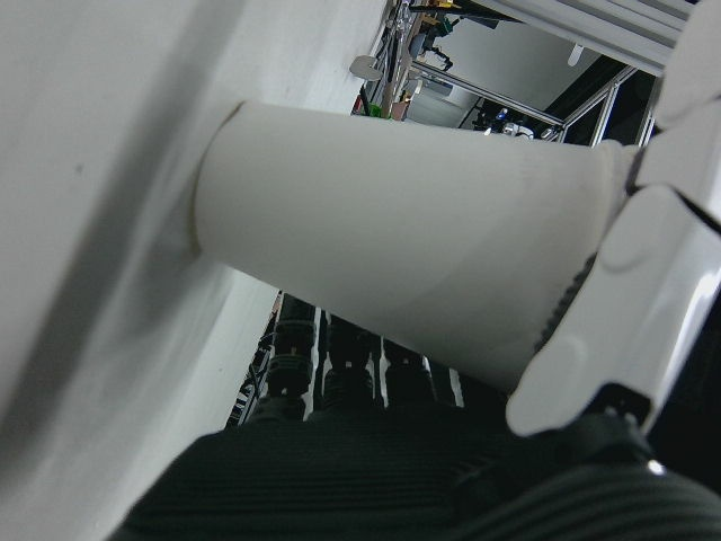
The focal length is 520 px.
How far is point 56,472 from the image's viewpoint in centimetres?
13.8

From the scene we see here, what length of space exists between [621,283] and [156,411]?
7.41 inches

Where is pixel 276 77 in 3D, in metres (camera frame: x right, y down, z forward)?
(-0.032, -0.074, 0.195)

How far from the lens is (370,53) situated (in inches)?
17.42

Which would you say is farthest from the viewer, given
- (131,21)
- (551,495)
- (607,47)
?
(607,47)

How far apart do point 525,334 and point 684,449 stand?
4.1 cm

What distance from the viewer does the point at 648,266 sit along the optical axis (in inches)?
2.99

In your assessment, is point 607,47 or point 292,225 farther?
point 607,47

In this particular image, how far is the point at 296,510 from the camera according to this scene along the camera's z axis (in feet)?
0.245

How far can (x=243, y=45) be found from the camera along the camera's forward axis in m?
0.151

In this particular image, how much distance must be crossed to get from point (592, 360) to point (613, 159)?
59 millimetres

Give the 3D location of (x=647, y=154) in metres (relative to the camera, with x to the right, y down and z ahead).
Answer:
(0.046, -0.019, 0.085)

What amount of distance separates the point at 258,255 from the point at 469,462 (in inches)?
3.69

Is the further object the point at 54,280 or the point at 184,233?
the point at 184,233

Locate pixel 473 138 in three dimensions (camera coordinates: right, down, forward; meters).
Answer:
(0.029, -0.035, 0.136)

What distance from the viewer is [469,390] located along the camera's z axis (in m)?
0.135

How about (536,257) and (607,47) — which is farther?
(607,47)

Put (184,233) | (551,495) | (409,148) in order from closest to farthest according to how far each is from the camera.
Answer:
(551,495) → (409,148) → (184,233)

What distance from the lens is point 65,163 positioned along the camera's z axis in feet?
0.302

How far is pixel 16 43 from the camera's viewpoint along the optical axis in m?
0.071

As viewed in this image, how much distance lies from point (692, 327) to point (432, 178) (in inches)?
2.72

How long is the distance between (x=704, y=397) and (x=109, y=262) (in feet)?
0.403

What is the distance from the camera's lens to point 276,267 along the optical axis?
154 mm
